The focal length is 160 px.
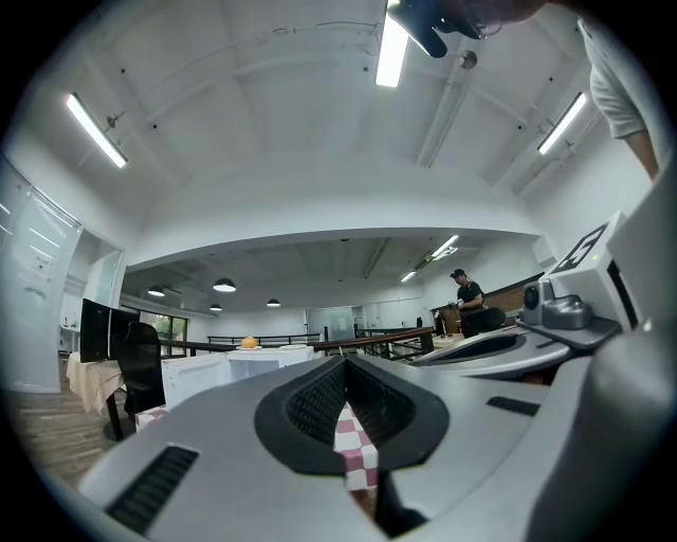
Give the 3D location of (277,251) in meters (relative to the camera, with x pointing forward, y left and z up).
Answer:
(3.950, 1.613, 0.579)

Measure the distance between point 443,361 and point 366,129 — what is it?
282.7cm

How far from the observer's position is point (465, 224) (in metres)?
1.891

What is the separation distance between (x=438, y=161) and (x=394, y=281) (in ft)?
14.385

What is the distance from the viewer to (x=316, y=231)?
1.757m

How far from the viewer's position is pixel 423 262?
15.728 ft

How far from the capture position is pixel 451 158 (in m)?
2.091

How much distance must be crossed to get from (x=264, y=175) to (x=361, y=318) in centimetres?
529.3

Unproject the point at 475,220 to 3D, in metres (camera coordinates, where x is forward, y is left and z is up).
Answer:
(1.937, -2.060, 0.810)

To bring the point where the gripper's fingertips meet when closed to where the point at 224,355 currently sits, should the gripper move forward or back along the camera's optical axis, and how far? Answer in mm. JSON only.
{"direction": "forward", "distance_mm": 535}

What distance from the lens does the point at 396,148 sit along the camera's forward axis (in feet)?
6.944

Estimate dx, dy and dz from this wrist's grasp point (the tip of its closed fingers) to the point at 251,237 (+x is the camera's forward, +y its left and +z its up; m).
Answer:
(1.611, 1.057, 0.481)

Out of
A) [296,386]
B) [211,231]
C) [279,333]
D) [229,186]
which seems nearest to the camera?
[296,386]

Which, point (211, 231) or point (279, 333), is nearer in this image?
point (211, 231)

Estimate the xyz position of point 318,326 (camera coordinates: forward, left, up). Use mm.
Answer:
(5869, 803, -2011)

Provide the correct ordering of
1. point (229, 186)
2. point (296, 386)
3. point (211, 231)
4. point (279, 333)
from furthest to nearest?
point (279, 333), point (229, 186), point (211, 231), point (296, 386)

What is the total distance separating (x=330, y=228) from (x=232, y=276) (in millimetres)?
4604

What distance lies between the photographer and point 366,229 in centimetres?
180.0

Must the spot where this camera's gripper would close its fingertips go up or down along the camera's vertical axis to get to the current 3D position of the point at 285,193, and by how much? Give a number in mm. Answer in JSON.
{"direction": "up", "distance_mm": 1133}

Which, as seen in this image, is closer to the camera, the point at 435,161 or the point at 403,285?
the point at 435,161

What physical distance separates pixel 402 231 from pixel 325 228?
94.8 centimetres

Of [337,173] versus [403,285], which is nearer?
[337,173]

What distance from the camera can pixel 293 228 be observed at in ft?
5.800

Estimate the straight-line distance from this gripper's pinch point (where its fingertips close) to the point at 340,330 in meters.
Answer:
6.169

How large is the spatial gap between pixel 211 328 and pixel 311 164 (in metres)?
6.694

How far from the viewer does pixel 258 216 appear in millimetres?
1822

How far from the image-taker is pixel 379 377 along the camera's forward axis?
71 mm
